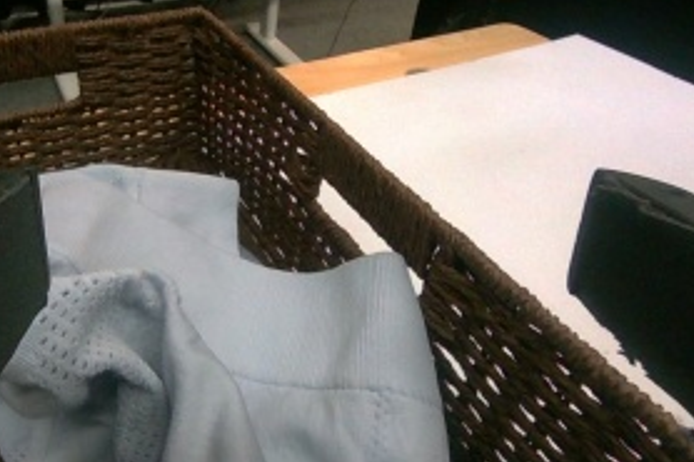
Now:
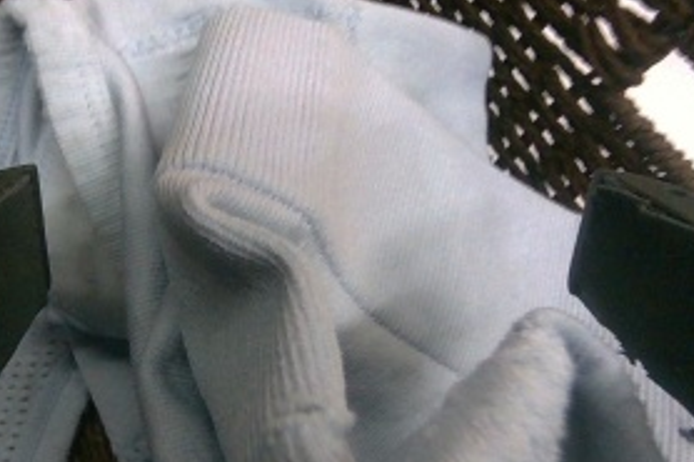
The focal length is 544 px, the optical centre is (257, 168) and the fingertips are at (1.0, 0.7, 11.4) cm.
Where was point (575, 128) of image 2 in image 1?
[305, 227]
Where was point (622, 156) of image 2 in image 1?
[324, 238]
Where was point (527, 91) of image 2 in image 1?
[282, 210]
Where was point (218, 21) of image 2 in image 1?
[49, 186]
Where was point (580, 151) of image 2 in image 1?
[310, 241]
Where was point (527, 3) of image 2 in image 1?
[269, 159]
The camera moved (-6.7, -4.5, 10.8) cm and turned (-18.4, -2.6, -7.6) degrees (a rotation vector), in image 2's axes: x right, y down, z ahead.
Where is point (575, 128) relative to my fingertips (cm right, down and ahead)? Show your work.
Match in image 1: (305, 227)
Lens distortion: small
With the camera's turn undone = (305, 227) rotated by (18.4, 2.6, 7.6) degrees = (334, 58)
Parallax in x = 334 - 575 = -241 px
Pixels from centre = 334 - 257 = 77 px
Depth = (focal length * move right - pixels from centre * move ahead) / parallax = (544 * (-6.7) - 77 * 10.8) / (-241) = (-3644.8 - 831.6) / (-241) = -4476.4 / (-241) = 18.6 cm
Right of the camera = (x - centre x) * depth / focal length = (575 - 257) * 18.6 / 544 = 10.9 cm
Down from the camera = (y - centre y) * depth / focal length = (128 - 168) * 18.6 / 544 = -1.4 cm
From the fingertips = (right, down, depth) - fingertips = (10.9, -1.4, 18.6) - (1.0, 0.7, 11.4) = (9.9, -2.1, 7.2) cm
Would closing now pinch that exact spot? no
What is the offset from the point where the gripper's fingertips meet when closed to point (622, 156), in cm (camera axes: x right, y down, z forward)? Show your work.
Match in image 1: (324, 238)
Lens distortion: small
With the camera's turn undone = (324, 238) rotated by (18.4, 2.6, 7.6) degrees = (352, 72)
Parallax in x = 352 - 622 = -270 px
Pixels from centre = 352 - 257 = 95 px
Depth = (focal length * move right - pixels from centre * move ahead) / parallax = (544 * (-6.7) - 95 * 10.8) / (-270) = (-3644.8 - 1026) / (-270) = -4670.8 / (-270) = 17.3 cm
Right of the camera = (x - centre x) * depth / focal length = (622 - 257) * 17.3 / 544 = 11.6 cm
Down from the camera = (y - centre y) * depth / focal length = (156 - 168) * 17.3 / 544 = -0.4 cm
From the fingertips = (right, down, depth) - fingertips = (11.6, -0.4, 17.3) - (1.0, 0.7, 11.4) = (10.6, -1.1, 5.9) cm
Would closing now pinch that exact spot? no
